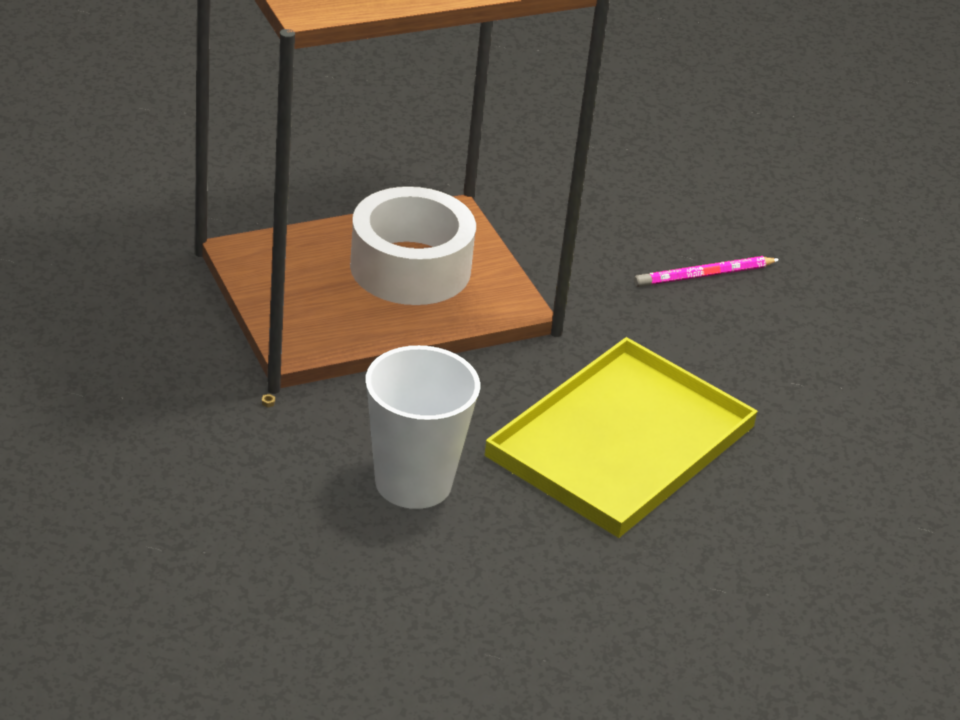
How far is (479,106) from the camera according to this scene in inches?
75.72

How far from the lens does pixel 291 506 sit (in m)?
1.670

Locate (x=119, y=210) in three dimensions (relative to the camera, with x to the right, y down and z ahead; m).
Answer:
(-0.316, -0.131, 1.945)

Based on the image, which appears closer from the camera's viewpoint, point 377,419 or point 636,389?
point 377,419

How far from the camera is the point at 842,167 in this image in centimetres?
210.2

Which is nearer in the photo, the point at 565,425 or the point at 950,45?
the point at 565,425

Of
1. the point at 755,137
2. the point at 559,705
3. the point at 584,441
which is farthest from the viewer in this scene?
the point at 755,137

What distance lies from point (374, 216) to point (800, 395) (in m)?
0.388

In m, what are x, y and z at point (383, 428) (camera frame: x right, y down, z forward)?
(-0.071, 0.050, 1.631)

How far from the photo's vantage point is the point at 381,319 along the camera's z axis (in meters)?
1.834

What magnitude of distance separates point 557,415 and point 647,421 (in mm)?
73

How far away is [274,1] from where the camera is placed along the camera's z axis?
160.0 centimetres

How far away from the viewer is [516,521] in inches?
66.12

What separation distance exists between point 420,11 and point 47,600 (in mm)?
500

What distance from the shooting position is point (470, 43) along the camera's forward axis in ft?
7.276

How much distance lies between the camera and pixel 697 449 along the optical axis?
1759mm

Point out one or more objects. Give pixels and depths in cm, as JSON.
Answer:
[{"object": "cup", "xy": [414, 441], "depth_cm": 162.6}]

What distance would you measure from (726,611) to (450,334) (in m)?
0.354
